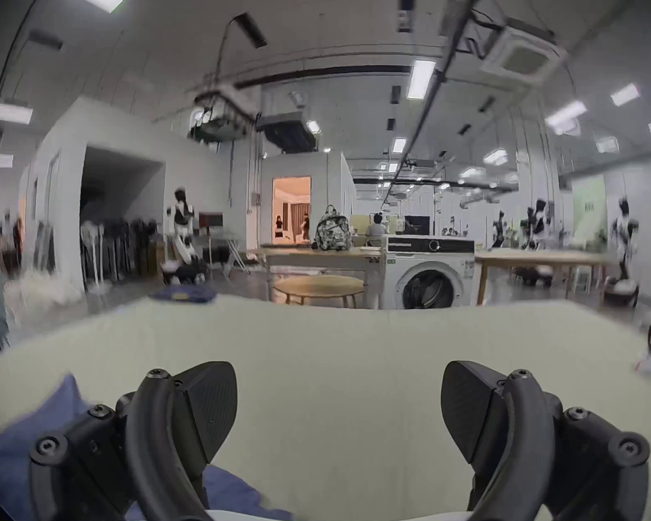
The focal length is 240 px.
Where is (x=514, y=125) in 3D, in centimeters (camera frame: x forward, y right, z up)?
(463.2, 542.0, 388.7)

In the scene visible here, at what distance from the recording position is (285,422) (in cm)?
33.7

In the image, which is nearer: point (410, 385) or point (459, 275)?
point (410, 385)

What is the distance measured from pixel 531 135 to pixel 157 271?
32.120 feet

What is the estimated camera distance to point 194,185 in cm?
490.5

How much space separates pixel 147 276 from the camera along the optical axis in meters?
3.75

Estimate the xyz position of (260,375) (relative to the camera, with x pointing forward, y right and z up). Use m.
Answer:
(0.466, -0.143, -0.250)

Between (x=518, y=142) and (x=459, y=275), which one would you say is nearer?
(x=459, y=275)

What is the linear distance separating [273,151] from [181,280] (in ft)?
16.21

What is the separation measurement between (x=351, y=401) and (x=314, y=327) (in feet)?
1.22

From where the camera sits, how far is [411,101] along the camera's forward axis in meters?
6.30

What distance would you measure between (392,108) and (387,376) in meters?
8.63

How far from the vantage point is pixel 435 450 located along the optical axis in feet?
0.85

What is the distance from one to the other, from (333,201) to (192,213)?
152.03 inches

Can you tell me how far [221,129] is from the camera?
4791 mm

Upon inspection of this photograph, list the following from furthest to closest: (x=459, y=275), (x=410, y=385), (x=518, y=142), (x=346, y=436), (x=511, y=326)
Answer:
(x=518, y=142) → (x=459, y=275) → (x=511, y=326) → (x=410, y=385) → (x=346, y=436)

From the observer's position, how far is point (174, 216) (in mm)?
3178

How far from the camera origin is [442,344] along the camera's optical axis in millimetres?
610

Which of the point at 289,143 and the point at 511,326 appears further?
the point at 289,143

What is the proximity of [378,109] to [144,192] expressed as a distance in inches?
293.57

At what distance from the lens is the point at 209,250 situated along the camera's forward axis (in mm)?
5058

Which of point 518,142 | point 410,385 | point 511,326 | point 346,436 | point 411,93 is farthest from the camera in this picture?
point 518,142

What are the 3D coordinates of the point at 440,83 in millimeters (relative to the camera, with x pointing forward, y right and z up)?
(3118, 2030, 3176)
